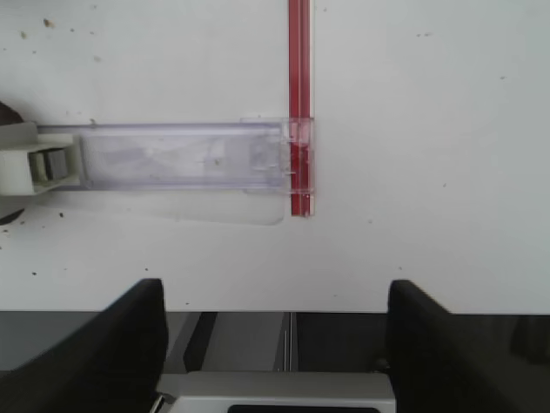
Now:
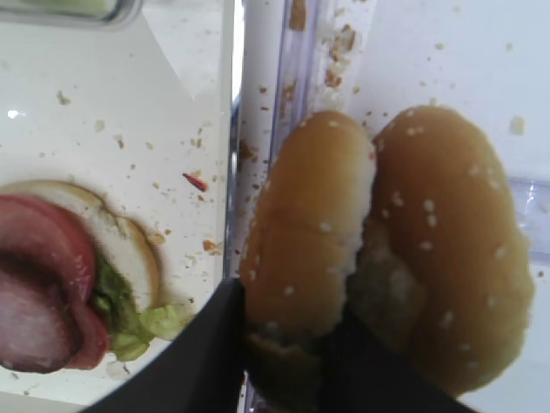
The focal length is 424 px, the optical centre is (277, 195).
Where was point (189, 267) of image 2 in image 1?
out of view
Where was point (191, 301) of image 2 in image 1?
out of view
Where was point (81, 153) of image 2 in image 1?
out of view
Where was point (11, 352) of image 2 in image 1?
out of view
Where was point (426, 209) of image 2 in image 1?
out of view
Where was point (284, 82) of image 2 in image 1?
out of view
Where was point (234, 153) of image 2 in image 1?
out of view
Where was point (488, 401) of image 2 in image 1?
[190, 91]
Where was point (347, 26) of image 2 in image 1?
out of view
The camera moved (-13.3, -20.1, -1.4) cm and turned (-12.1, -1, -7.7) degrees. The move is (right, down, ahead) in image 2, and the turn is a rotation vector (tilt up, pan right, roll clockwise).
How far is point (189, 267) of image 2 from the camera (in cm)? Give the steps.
Match in image 1: out of view, so can't triangulate
Estimated depth ≈ 19.2 cm
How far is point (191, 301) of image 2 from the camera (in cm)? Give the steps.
Match in image 1: out of view, so can't triangulate
Estimated depth ≈ 19.9 cm
